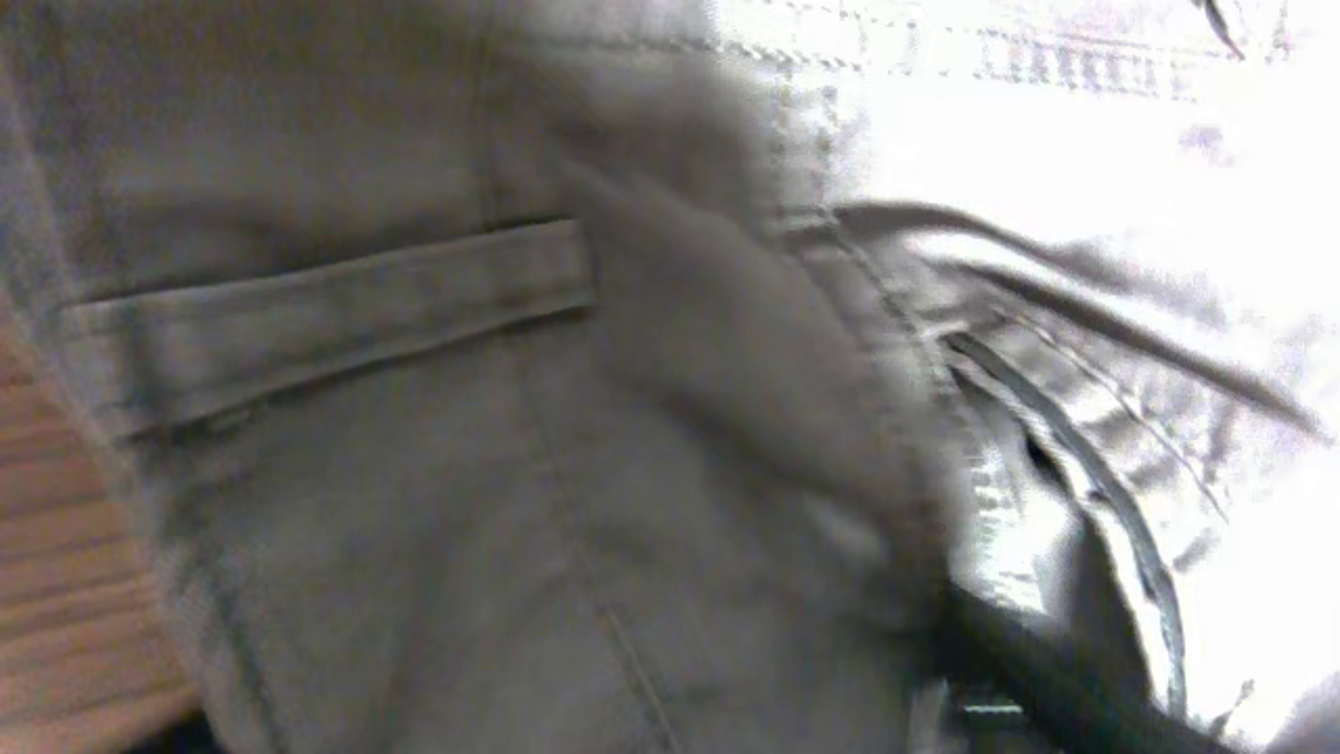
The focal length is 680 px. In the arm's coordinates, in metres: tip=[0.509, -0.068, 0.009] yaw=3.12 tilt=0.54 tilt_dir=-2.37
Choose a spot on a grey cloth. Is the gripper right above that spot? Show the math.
Grey cloth: at (574, 313)
Going straight down, the gripper lands at: (635, 581)
Gap right in the picture ≈ -0.009 m
Gap up in the picture ≈ 0.043 m
Picture right, in the arm's axes = (cos(yaw), sin(yaw)) = (cos(3.12), sin(3.12)) = (-1.000, 0.022)
Picture up, in the arm's axes = (-sin(yaw), cos(yaw)) = (-0.022, -1.000)
Move = gap right × picture right + gap up × picture up = -0.009 × (-1.000, 0.022) + 0.043 × (-0.022, -1.000) = (0.008, -0.043) m
Target = tip + move = (0.509, -0.068) + (0.008, -0.043) = (0.517, -0.111) m
Length of the move = √(0.008² + (-0.043)²) = 0.044 m
Lined up (within 0.02 m)? 0.044 ≥ 0.02, so no
